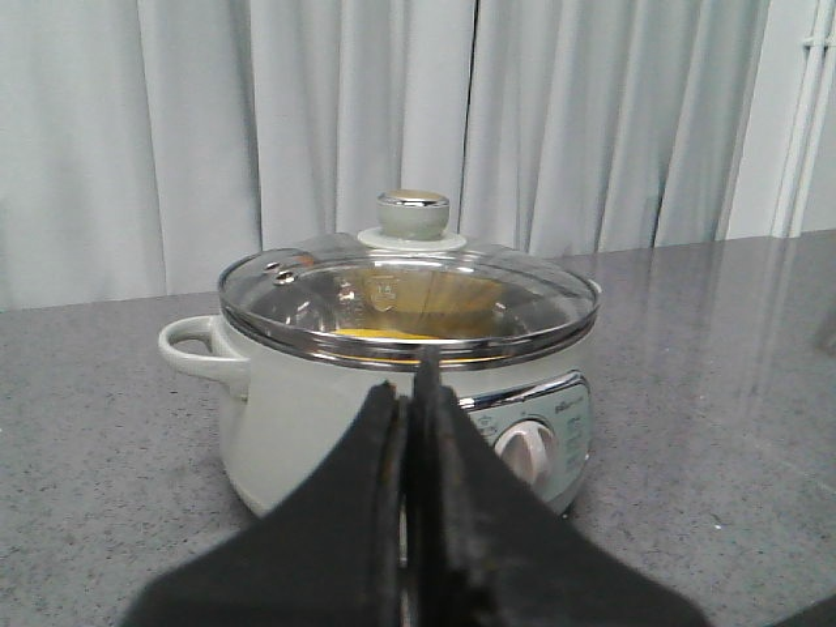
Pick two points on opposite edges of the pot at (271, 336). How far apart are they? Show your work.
Actual size ≈ 23.3 cm
Edges: (162, 354), (588, 349)
Apparent size = sqrt((588 - 162)^2 + (354 - 349)^2) = 426 px
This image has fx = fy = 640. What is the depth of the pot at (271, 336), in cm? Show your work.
Distance = focal length * actual size / apparent size = 640 * 23.3 / 426 = 35.0 cm
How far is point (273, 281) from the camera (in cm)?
37.7
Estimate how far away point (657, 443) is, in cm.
51.1
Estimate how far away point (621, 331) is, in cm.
74.8
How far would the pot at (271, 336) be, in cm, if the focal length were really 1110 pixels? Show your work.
Distance = focal length * actual size / apparent size = 1110 * 23.3 / 426 = 60.7 cm
